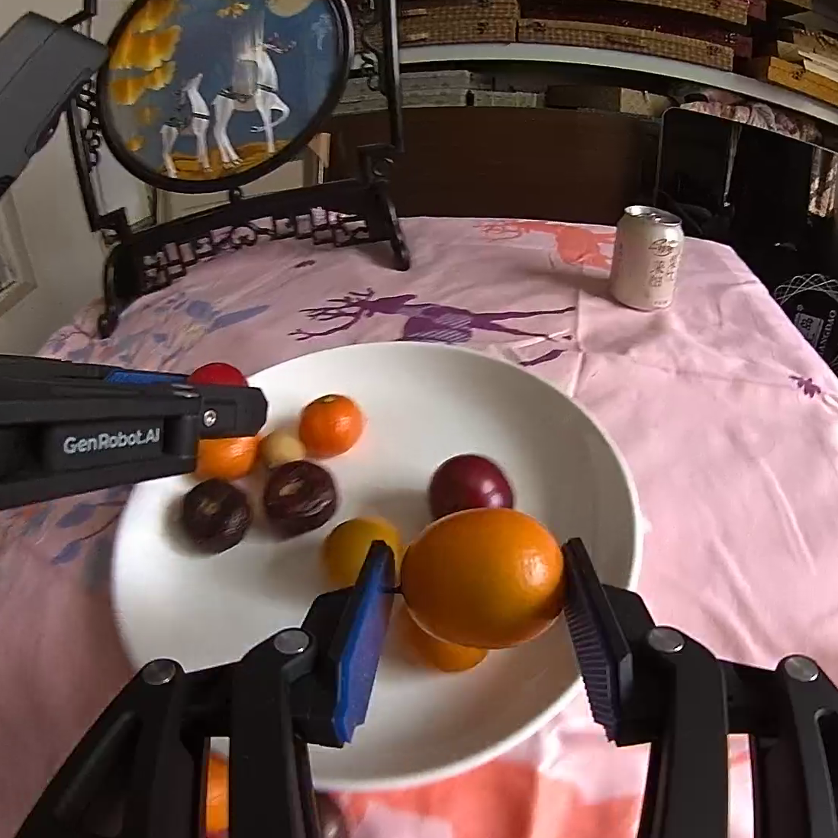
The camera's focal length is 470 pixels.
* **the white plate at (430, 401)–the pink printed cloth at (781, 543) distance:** 8.8in
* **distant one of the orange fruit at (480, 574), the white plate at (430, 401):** the white plate
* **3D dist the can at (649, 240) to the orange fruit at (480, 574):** 14.5in
